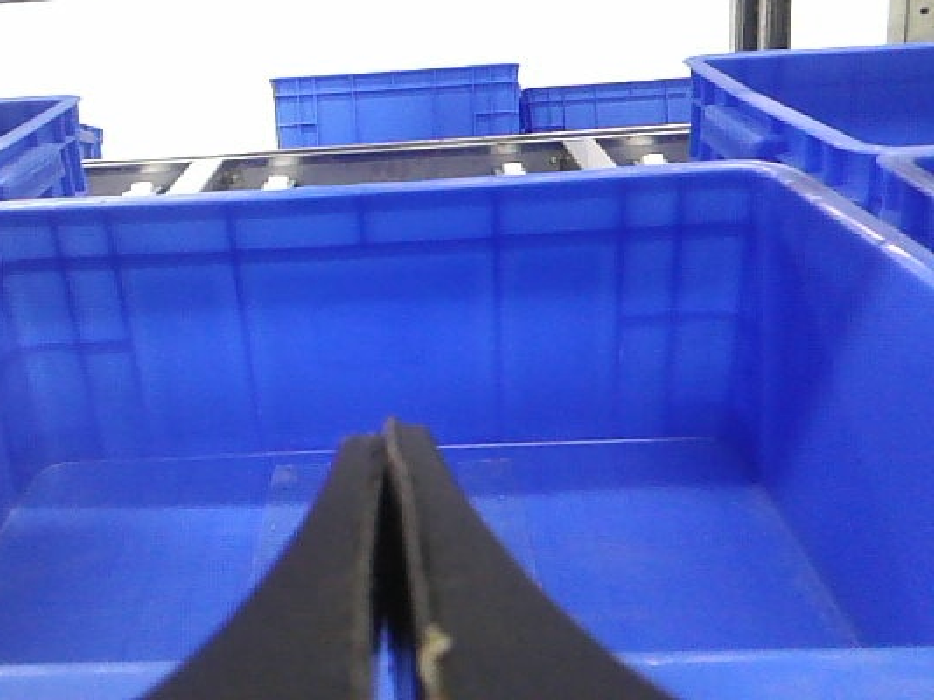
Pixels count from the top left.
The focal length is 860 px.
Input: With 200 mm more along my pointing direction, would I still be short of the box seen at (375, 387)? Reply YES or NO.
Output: YES
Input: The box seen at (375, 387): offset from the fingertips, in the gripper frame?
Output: Move the gripper 2 mm to the left, 165 mm down and 329 mm forward.
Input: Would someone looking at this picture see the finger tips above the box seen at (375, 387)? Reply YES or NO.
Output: NO.
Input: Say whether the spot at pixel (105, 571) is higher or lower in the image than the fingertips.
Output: In the image, the spot at pixel (105, 571) appears lower than the fingertips.
